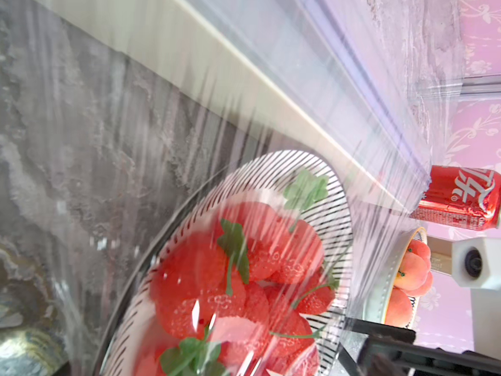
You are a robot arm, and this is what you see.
[request] How far is the red can in front of your fingers, counting only the direction they point? In inches, please.
[reply] 8.8 in
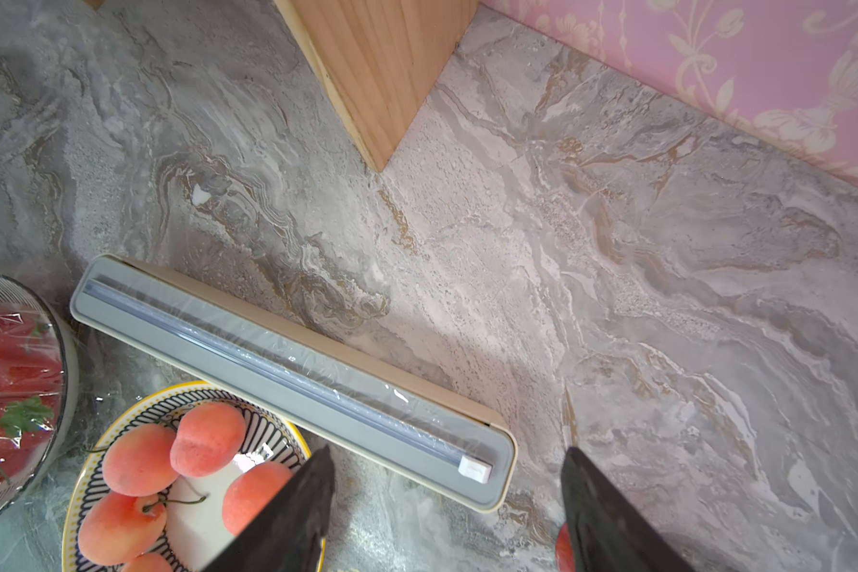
[request] How far is the plastic wrap at column 453, row 453 in front of your fingers, counting only the direction they point? In inches, please.
[reply] 3.4 in
